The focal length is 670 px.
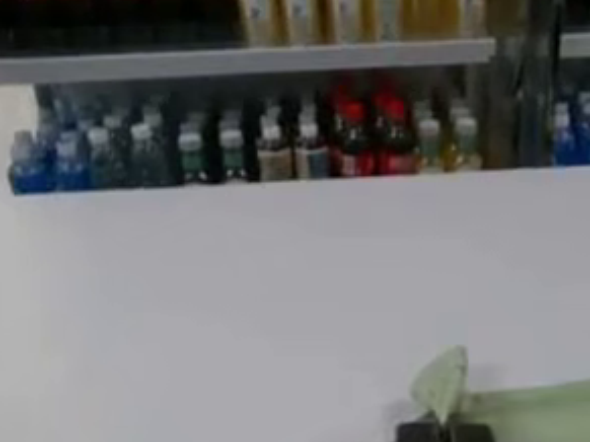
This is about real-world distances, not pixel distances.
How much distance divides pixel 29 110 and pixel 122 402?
1.418 metres

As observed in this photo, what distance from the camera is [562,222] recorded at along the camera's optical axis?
0.359 metres

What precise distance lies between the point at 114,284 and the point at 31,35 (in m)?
1.006

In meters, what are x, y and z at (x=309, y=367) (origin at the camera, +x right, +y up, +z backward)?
(0.006, -0.057, -0.261)

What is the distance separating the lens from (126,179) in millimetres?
1287

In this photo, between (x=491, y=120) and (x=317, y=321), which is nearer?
(x=317, y=321)

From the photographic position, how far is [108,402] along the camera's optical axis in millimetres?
254

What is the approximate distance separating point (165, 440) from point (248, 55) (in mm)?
999

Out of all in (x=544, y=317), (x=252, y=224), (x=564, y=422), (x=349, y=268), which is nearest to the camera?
(x=564, y=422)

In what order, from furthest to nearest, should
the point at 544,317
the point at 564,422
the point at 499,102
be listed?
the point at 499,102
the point at 544,317
the point at 564,422

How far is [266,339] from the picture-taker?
282 millimetres

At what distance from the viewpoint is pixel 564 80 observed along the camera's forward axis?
1.406m

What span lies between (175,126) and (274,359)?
3.655ft

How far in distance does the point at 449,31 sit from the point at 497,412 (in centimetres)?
104.7

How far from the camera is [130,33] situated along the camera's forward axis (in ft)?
3.963

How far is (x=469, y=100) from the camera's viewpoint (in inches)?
50.79

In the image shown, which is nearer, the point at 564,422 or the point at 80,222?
the point at 564,422

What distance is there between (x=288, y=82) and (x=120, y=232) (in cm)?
108.9

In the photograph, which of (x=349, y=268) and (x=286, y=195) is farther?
(x=286, y=195)

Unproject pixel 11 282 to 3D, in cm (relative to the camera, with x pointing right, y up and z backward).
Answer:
(-13.3, -3.1, -34.3)

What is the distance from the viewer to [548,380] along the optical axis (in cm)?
24.1

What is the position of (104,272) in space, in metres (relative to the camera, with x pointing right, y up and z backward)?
(-0.091, -0.026, -0.345)

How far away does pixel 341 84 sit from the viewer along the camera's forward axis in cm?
135.8
